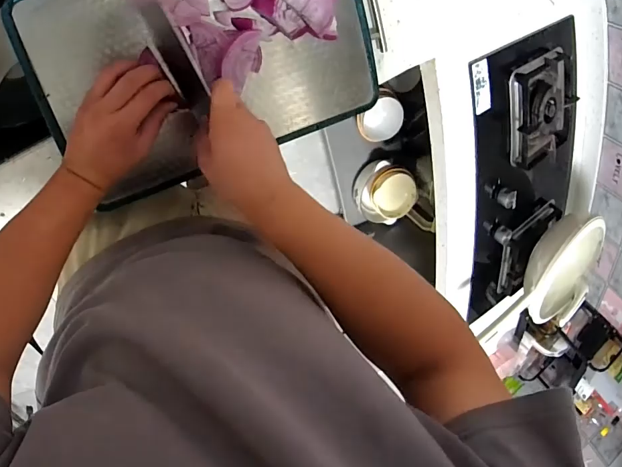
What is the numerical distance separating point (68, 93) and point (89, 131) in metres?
0.08

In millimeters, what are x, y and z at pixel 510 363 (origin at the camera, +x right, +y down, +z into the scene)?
(717, 445, 1257)

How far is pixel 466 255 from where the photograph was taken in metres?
0.91

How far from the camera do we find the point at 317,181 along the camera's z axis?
1.52 metres

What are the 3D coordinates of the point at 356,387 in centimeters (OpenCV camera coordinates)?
(3.5, 10.1, 26.0)

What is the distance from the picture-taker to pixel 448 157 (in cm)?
72.1

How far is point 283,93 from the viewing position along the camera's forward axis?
1442 mm

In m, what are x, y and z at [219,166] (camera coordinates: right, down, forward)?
(-0.086, -0.063, 0.379)

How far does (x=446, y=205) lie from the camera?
79.3cm

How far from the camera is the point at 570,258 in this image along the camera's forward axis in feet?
2.77

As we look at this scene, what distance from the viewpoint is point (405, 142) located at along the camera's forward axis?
1421 mm

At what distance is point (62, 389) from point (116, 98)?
27.2 centimetres

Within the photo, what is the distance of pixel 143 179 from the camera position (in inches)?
18.30

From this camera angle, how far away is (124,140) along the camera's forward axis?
36.0cm
